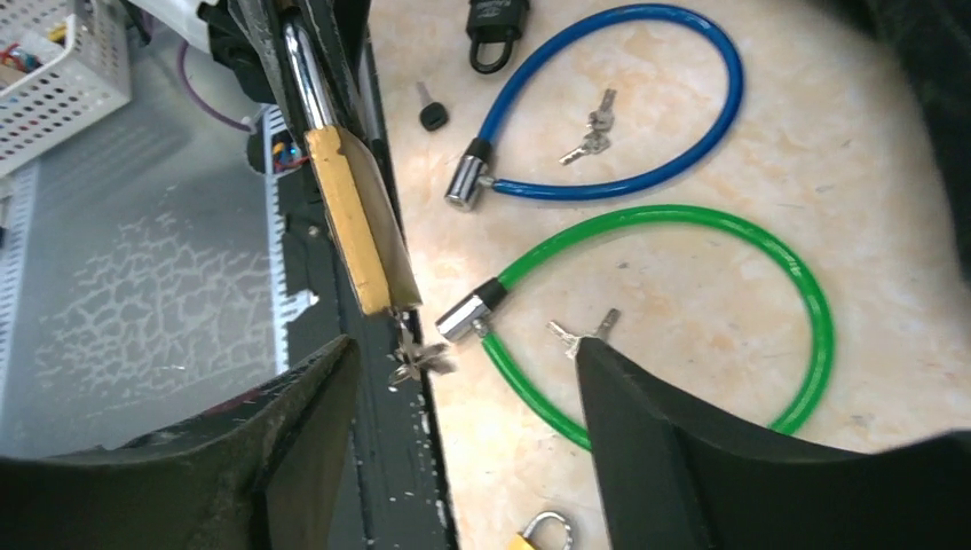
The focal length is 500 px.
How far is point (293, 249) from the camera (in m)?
0.459
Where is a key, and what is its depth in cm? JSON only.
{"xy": [601, 117], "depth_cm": 40.6}
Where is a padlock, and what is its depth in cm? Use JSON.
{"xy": [504, 22], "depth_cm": 44.3}
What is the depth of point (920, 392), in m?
0.288
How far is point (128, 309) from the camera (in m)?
0.497
